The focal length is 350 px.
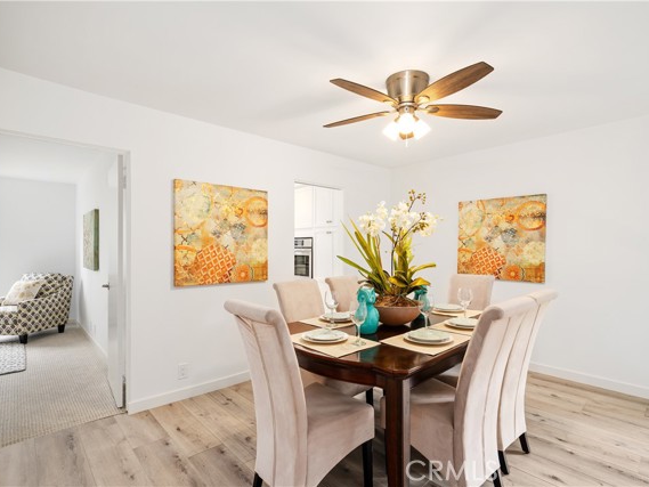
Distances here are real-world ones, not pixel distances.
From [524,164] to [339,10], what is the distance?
278 centimetres

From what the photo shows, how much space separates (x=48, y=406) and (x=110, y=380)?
433 millimetres

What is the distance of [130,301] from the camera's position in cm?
263

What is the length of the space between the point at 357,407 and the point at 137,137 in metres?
2.44

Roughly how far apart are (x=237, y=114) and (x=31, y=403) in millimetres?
2821

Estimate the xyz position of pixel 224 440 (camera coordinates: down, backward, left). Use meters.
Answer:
(1.27, -2.25, 0.64)

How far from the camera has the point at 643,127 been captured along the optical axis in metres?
2.83

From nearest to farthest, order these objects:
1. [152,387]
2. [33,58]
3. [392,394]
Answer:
1. [392,394]
2. [33,58]
3. [152,387]

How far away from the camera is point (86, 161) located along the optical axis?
4.40 m

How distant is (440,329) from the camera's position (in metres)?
2.12

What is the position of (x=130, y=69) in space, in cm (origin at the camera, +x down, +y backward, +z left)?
(-106, -212, 117)

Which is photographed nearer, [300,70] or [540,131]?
[300,70]

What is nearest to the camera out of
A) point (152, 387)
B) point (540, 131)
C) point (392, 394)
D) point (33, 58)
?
point (392, 394)

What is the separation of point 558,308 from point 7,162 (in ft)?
21.4

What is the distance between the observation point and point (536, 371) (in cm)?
343

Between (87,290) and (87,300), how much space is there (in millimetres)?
149

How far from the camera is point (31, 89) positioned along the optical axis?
2230 millimetres

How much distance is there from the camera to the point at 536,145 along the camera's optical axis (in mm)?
3428

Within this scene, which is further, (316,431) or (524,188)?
(524,188)

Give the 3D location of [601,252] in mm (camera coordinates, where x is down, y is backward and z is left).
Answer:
(80, -3044, -2454)

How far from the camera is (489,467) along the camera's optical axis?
1657 millimetres

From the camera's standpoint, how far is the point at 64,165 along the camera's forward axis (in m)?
4.61
